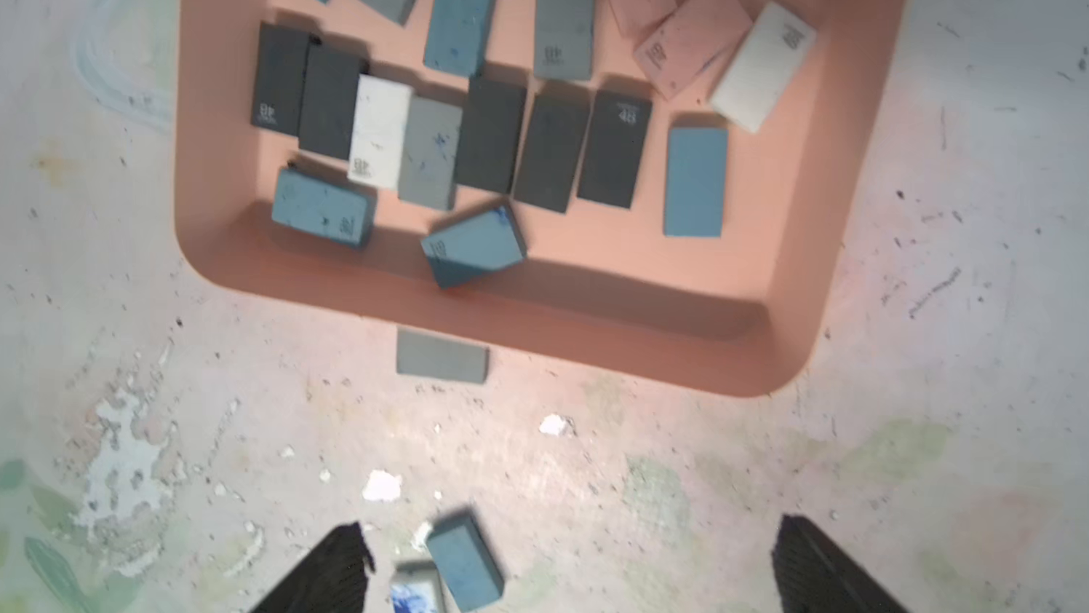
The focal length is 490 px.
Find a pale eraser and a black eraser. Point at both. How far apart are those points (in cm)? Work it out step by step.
Pale eraser: at (384, 98), depth: about 22.4 cm
Black eraser: at (621, 113), depth: about 21.4 cm
Difference in the image plane: about 10.7 cm
Depth difference = 22.4 - 21.4 = 1.0 cm
Total distance = sqrt(difference in the image plane^2 + depth difference^2) = sqrt(10.7^2 + 1.0^2) = 10.7 cm
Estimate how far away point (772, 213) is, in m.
0.23
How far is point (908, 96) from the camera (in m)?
0.21
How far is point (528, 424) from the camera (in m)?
0.26
